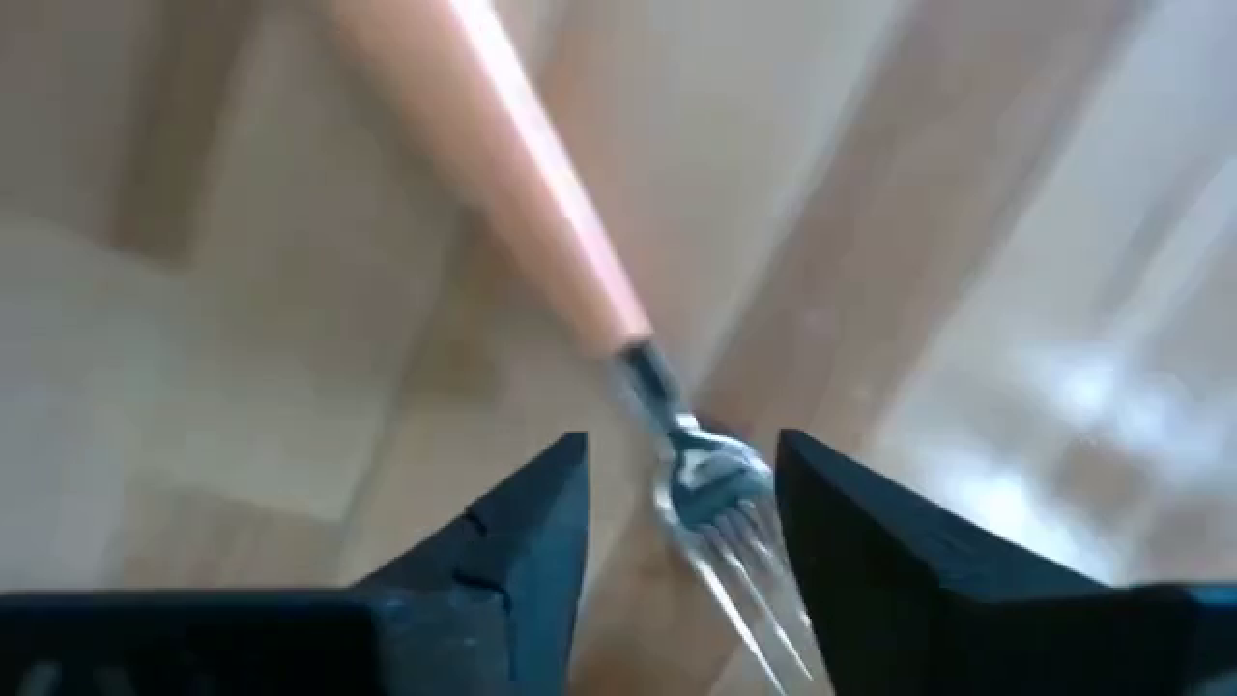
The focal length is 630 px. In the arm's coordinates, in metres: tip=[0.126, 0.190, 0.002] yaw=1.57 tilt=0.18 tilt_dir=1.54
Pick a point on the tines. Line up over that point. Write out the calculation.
Tines: pixel (719, 507)
Spot straight below the gripper: (669, 415)
Error right in the picture: about 0.012 m
Error up in the picture: about -0.024 m
Picture right, in the arm's axes = (cos(yaw), sin(yaw)) = (cos(1.57), sin(1.57)) = (0.001, 1.000)
Picture up, in the arm's axes = (-sin(yaw), cos(yaw)) = (-1.000, 0.001)
Move = error right * picture right + error up * picture up = 0.012 * (0.001, 1.000) + (-0.024) * (-1.000, 0.001) = (0.024, 0.012) m
Target = tip + move = (0.126, 0.190) + (0.024, 0.012) = (0.150, 0.202) m
Distance to move = sqrt(0.024^2 + 0.012^2) = 0.027 m
Lined up before moving (within 0.02 m)? 0.027 >= 0.02, so no
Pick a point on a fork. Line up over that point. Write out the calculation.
Fork: pixel (578, 252)
Spot straight below the gripper: (669, 415)
Error right in the picture: about -0.018 m
Error up in the picture: about 0.034 m
Picture right, in the arm's axes = (cos(yaw), sin(yaw)) = (cos(1.57), sin(1.57)) = (0.001, 1.000)
Picture up, in the arm's axes = (-sin(yaw), cos(yaw)) = (-1.000, 0.001)
Move = error right * picture right + error up * picture up = -0.018 * (0.001, 1.000) + 0.034 * (-1.000, 0.001) = (-0.034, -0.018) m
Target = tip + move = (0.126, 0.190) + (-0.034, -0.018) = (0.092, 0.172) m
Distance to move = sqrt((-0.034)^2 + (-0.018)^2) = 0.038 m
Lined up before moving (within 0.02 m)? 0.038 >= 0.02, so no
